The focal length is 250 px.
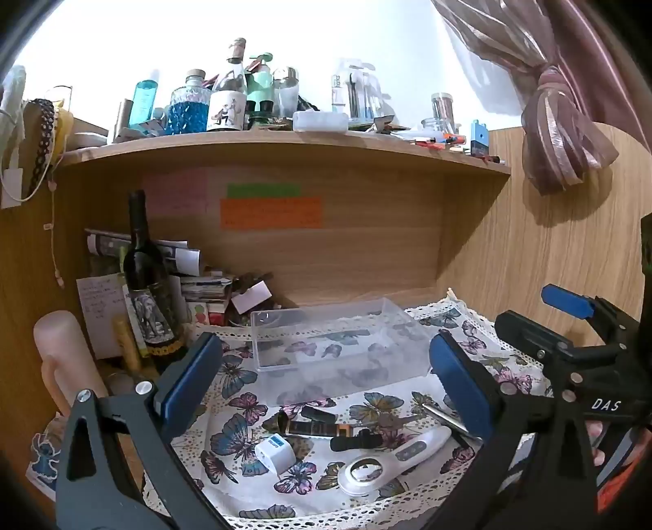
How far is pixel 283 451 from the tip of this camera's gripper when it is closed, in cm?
16.8

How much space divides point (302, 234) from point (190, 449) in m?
0.433

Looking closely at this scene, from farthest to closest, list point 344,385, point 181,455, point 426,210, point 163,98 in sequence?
1. point 426,210
2. point 163,98
3. point 344,385
4. point 181,455

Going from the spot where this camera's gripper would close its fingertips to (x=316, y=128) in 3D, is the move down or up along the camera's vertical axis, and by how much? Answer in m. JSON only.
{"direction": "up", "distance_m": 0.187}

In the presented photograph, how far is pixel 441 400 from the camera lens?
294mm

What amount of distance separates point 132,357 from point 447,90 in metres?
0.951

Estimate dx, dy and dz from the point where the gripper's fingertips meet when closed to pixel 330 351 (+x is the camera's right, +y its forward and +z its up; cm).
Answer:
(0.9, 29.5, -12.1)

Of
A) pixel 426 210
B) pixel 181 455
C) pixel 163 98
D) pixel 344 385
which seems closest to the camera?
pixel 181 455

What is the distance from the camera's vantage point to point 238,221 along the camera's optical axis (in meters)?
0.474

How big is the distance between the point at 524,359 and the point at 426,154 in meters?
0.403

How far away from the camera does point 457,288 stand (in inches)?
21.49

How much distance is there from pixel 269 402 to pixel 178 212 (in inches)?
15.34

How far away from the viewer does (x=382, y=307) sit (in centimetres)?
48.1

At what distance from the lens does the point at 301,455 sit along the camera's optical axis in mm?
218

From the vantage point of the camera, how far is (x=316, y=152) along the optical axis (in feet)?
1.085

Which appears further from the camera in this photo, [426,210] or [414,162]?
[426,210]

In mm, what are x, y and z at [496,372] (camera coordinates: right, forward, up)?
(285, 316, -180)

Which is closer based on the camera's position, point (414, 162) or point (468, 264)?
point (414, 162)

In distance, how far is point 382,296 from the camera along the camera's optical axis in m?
0.605

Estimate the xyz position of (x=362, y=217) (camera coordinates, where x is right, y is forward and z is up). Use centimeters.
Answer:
(8.0, 53.8, 10.1)

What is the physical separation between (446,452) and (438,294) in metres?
0.466

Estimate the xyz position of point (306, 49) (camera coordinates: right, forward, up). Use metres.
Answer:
(-0.043, 0.415, 0.488)

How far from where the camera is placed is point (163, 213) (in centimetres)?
42.4

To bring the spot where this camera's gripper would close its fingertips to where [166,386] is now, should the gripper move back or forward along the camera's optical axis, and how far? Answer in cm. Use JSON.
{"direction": "back", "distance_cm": 6.6}

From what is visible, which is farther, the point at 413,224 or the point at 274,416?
the point at 413,224

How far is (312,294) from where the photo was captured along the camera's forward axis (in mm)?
555

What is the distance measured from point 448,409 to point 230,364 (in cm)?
33.7
